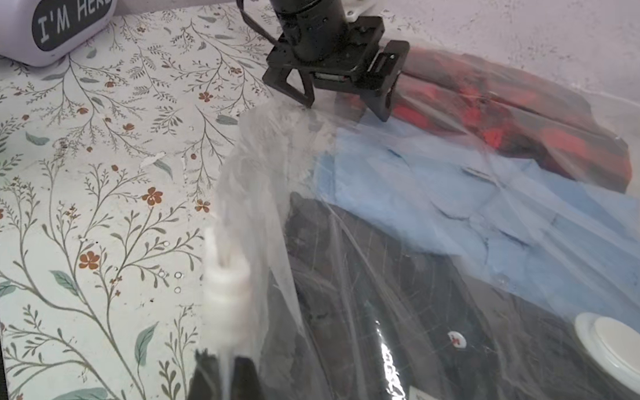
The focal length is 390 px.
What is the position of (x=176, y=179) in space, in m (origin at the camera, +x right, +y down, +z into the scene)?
(-0.138, -0.018, 0.352)

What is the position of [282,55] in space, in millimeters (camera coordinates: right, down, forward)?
(-39, -138, 389)

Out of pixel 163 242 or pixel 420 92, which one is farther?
pixel 420 92

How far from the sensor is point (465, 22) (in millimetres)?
720

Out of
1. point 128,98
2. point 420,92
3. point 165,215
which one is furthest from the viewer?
point 420,92

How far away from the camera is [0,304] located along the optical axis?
234mm

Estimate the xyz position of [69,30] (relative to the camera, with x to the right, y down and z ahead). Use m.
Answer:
(-0.309, -0.197, 0.410)

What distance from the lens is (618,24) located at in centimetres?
59.7

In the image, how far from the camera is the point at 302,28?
1.103ft

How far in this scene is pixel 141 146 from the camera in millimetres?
367

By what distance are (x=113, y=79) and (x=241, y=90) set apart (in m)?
0.159

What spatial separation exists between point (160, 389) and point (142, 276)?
78 mm

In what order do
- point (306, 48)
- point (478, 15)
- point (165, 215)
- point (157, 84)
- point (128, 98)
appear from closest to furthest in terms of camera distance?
point (165, 215), point (306, 48), point (128, 98), point (157, 84), point (478, 15)

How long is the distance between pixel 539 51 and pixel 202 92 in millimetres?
517

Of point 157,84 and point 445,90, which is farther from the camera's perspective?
point 445,90

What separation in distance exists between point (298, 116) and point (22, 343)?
13.27 inches

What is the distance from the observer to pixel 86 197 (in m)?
0.309

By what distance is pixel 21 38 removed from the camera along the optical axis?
347 mm

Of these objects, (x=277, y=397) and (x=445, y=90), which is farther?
(x=445, y=90)

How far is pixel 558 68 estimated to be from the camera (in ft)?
2.161

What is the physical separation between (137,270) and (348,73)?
0.241 m

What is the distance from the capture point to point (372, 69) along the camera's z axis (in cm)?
37.5

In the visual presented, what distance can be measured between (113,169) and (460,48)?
63.3 cm
